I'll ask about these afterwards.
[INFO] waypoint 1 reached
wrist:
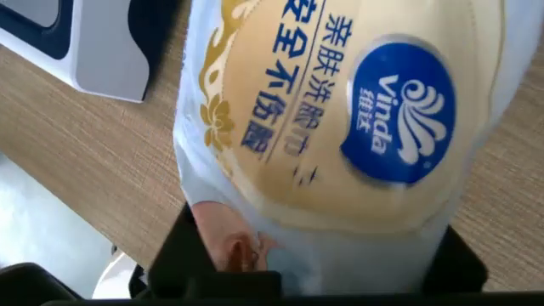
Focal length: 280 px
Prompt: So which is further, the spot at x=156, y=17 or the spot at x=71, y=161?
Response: spot at x=71, y=161

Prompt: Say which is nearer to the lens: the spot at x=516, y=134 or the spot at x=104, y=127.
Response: spot at x=516, y=134

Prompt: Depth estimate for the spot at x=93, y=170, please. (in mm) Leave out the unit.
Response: 202

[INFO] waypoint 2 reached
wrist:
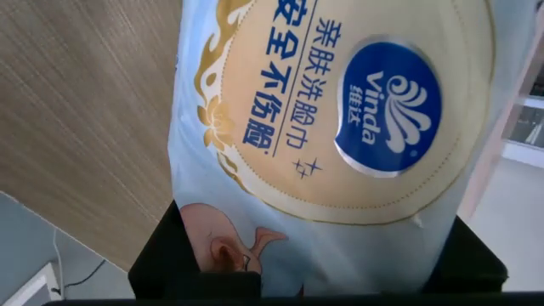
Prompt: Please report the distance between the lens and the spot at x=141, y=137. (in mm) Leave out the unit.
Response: 283

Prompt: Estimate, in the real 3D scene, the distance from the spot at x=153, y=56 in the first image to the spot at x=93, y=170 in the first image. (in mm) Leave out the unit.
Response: 98

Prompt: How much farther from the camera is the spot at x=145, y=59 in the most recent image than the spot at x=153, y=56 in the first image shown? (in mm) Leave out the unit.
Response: 93

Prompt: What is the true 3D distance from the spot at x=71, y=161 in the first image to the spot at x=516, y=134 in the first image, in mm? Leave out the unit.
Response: 273

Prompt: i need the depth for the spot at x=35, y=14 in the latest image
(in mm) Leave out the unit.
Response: 199

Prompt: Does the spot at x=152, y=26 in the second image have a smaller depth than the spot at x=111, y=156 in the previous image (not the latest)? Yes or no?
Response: No

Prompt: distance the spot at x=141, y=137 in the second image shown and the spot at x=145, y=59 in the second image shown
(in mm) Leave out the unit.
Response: 77

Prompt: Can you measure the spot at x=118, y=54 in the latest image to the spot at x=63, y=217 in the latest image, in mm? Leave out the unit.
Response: 151

